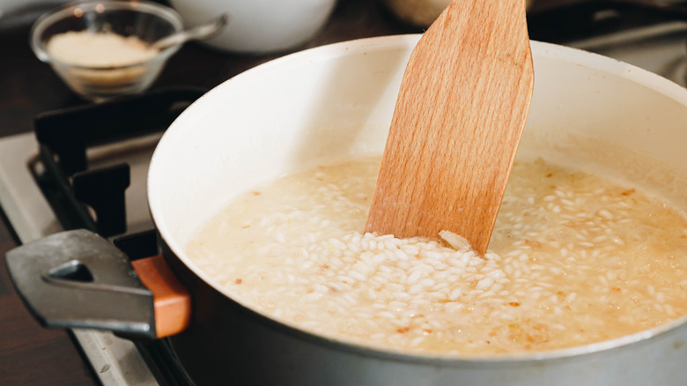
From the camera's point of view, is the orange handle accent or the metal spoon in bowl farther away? The metal spoon in bowl.
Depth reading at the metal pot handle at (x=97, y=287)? Approximately 434 mm.
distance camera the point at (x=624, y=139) Approximately 680 mm.
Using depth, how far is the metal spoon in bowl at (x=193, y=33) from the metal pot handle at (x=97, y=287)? Approximately 395 mm.
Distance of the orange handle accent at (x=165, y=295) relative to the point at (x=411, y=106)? Approximately 208 mm.
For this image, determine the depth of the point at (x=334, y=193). Approximately 679 mm.
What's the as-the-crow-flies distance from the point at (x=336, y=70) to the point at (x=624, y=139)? Approximately 186 mm.
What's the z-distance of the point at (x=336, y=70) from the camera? Approximately 660 mm.
